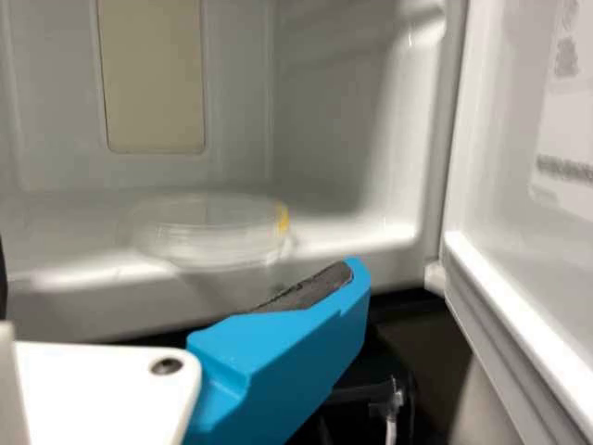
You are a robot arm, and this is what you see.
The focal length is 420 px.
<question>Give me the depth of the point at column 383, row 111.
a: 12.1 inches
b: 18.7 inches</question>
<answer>a</answer>
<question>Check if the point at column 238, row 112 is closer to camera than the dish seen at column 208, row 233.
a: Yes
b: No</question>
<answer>b</answer>
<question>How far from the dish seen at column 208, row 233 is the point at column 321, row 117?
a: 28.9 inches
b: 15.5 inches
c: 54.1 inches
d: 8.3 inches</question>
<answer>d</answer>
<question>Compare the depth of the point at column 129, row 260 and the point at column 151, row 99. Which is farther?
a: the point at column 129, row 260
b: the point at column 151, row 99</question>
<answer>b</answer>
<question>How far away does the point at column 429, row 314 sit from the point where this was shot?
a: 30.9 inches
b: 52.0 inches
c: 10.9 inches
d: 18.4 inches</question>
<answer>c</answer>
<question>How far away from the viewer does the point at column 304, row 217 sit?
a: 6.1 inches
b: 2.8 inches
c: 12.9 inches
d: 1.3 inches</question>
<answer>c</answer>
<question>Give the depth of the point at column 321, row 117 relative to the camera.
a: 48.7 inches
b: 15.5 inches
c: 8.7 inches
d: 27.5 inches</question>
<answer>b</answer>
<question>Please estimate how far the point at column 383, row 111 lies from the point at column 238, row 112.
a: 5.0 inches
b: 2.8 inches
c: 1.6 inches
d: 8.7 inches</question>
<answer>d</answer>
